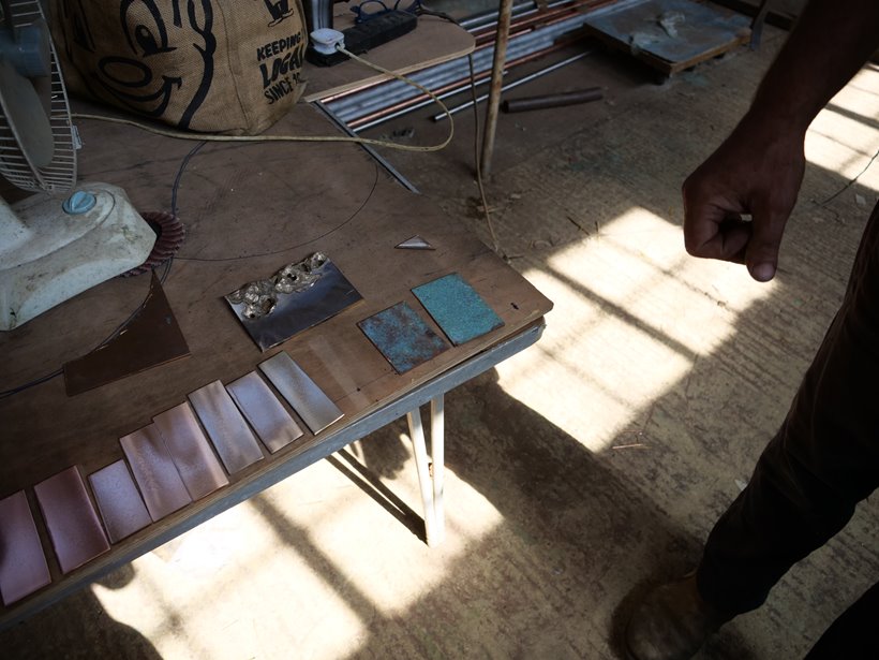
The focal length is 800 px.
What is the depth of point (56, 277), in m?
1.138
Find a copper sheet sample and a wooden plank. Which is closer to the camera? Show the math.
Copper sheet sample: at (131, 347), depth: about 112.2 cm
Wooden plank: at (388, 56), depth: about 174.3 cm
Depths: 112.2 < 174.3
Closer: copper sheet sample
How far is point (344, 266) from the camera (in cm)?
122.1
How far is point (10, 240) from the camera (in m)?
1.130
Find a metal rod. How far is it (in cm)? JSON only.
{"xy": [517, 83], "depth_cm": 277.4}
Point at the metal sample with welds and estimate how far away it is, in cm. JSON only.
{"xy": [292, 299], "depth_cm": 117.1}
